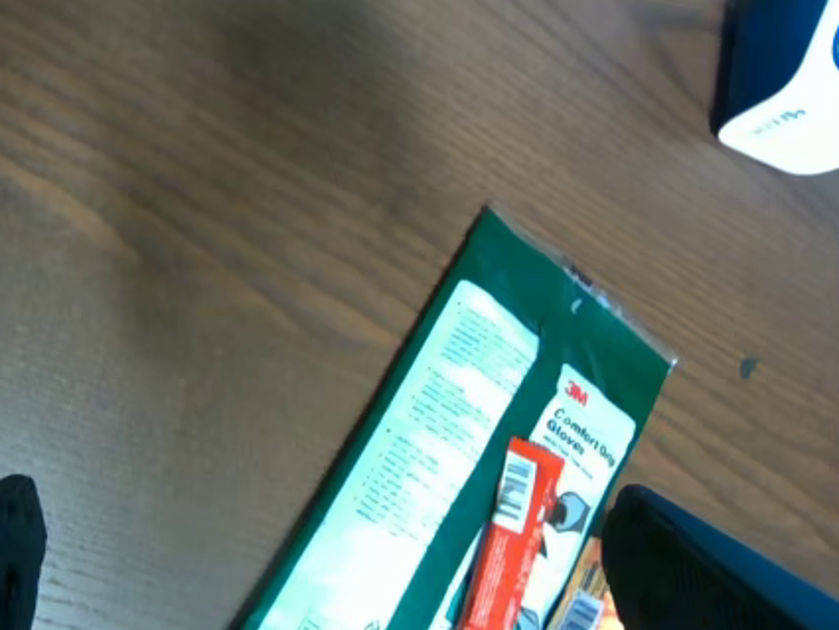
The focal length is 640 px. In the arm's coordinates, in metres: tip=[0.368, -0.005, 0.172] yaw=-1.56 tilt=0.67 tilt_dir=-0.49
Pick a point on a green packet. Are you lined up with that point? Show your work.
Green packet: pixel (524, 362)
Spot straight below the gripper: (166, 425)
Offset right in the picture ≈ 0.166 m
Offset up in the picture ≈ 0.028 m
Picture right, in the arm's axes = (cos(yaw), sin(yaw)) = (cos(-1.56), sin(-1.56)) = (0.011, -1.000)
Picture up, in the arm's axes = (-sin(yaw), cos(yaw)) = (1.000, 0.011)
Move = offset right * picture right + offset up * picture up = 0.166 * (0.011, -1.000) + 0.028 * (1.000, 0.011) = (0.030, -0.166) m
Target = tip + move = (0.368, -0.005) + (0.030, -0.166) = (0.398, -0.171) m
Length of the move = sqrt(0.030^2 + (-0.166)^2) = 0.169 m
Lined up (within 0.02 m)? 0.169 >= 0.02, so no
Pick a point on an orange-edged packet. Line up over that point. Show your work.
Orange-edged packet: pixel (532, 463)
Spot straight below the gripper: (166, 425)
Offset right in the picture ≈ 0.167 m
Offset up in the picture ≈ -0.019 m
Picture right, in the arm's axes = (cos(yaw), sin(yaw)) = (cos(-1.56), sin(-1.56)) = (0.011, -1.000)
Picture up, in the arm's axes = (-sin(yaw), cos(yaw)) = (1.000, 0.011)
Move = offset right * picture right + offset up * picture up = 0.167 * (0.011, -1.000) + (-0.019) * (1.000, 0.011) = (-0.017, -0.167) m
Target = tip + move = (0.368, -0.005) + (-0.017, -0.167) = (0.351, -0.172) m
Length of the move = sqrt((-0.017)^2 + (-0.167)^2) = 0.168 m
Lined up already (within 0.02 m)? 0.168 >= 0.02, so no
